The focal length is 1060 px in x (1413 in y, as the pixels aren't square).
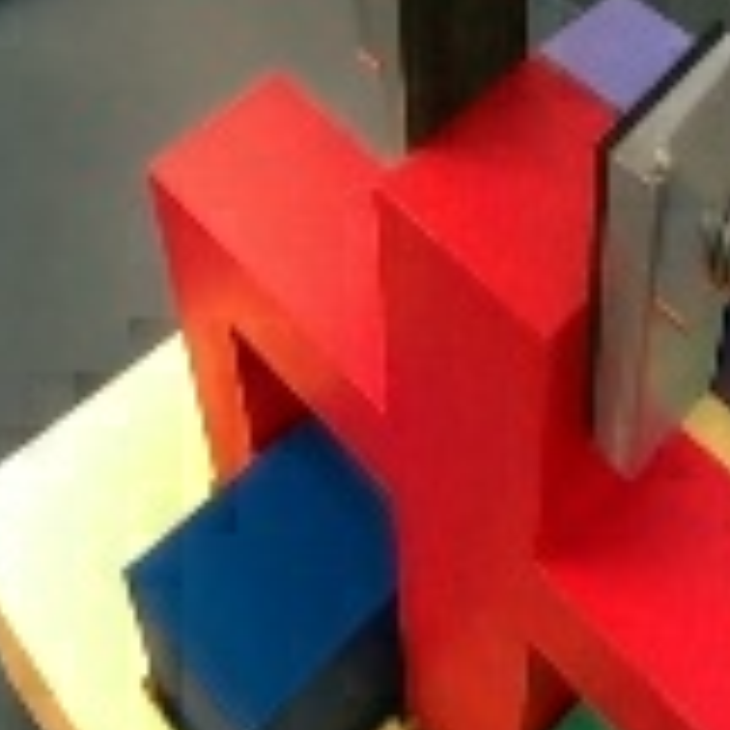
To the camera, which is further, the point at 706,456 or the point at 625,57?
the point at 625,57

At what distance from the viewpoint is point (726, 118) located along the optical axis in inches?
4.20

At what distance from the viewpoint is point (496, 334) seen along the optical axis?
4.98 inches

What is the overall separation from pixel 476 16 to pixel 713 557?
0.062 meters

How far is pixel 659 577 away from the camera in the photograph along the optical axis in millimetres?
137

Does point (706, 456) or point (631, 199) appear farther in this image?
point (706, 456)

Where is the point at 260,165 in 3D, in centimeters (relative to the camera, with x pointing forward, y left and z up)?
(19.0, 1.7, 2.5)

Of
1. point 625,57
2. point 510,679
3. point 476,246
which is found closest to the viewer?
point 476,246

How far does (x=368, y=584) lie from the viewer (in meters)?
0.190

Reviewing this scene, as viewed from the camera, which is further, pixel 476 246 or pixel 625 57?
pixel 625 57

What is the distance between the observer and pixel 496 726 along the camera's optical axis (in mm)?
176

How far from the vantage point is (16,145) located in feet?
1.328

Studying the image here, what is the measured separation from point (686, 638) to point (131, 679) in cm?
12.4

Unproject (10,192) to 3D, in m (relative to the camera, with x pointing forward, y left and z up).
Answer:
(0.390, 0.122, 0.044)

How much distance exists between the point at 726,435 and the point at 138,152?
238mm

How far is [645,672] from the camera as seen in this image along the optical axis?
0.130m

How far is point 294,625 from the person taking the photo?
0.187 metres

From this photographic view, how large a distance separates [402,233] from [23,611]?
131mm

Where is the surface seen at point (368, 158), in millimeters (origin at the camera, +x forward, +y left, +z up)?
(190, -1, 27)

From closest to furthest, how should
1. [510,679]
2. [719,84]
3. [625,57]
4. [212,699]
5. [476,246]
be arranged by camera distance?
[719,84], [476,246], [510,679], [212,699], [625,57]

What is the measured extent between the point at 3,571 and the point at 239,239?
9.1cm

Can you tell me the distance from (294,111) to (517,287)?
0.084m

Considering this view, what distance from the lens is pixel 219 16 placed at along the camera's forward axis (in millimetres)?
447
